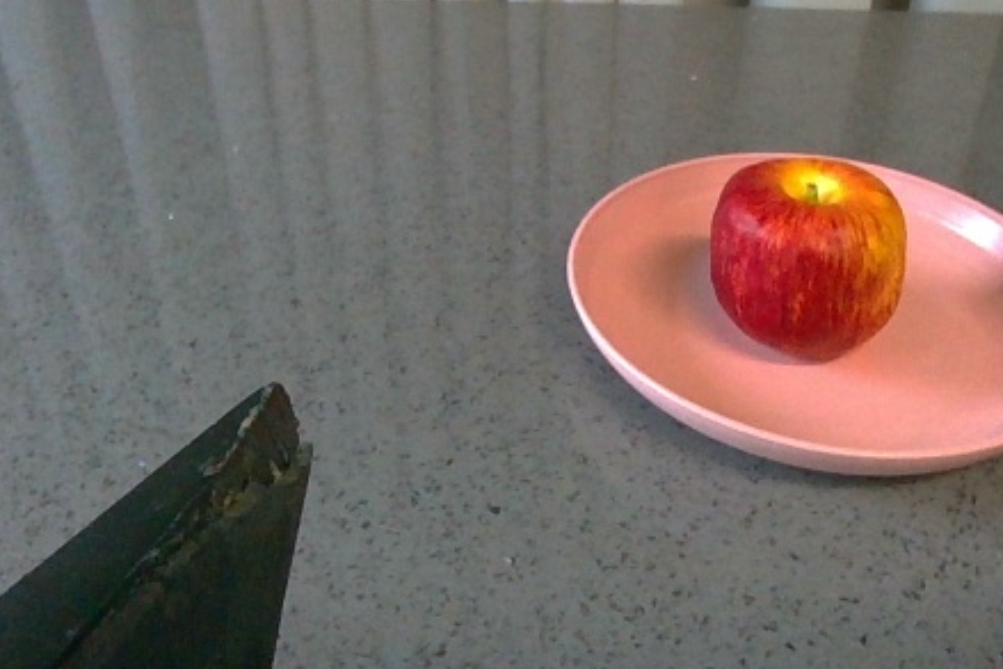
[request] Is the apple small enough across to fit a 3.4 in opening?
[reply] Yes
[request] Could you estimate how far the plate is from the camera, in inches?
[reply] 12.4 in
